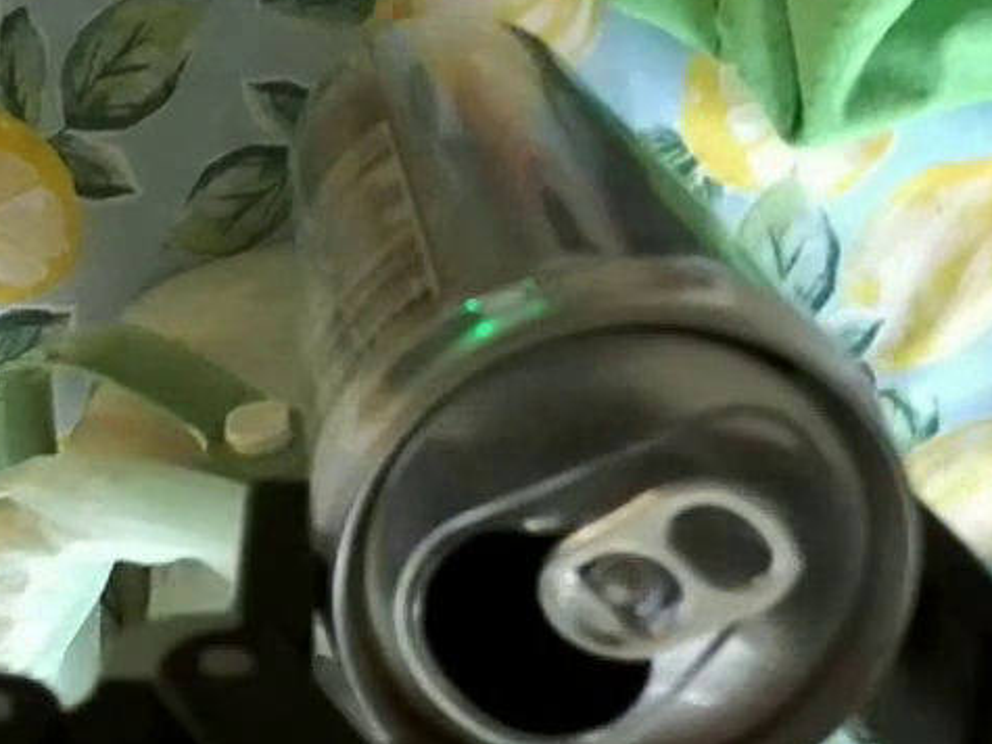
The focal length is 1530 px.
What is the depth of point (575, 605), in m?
0.141
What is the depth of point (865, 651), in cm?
14.2
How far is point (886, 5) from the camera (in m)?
0.446
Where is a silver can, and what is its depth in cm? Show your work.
Location: (612, 508)
Endpoints: (318, 435), (872, 405)
Size in pixels = √((872 − 318)² + (435 − 405)²) = 555 px
Physical size ≈ 5.0 cm
Distance from the camera = focal length × physical size / size in pixels = 1530 × 5.0 / 555 = 13.8 cm
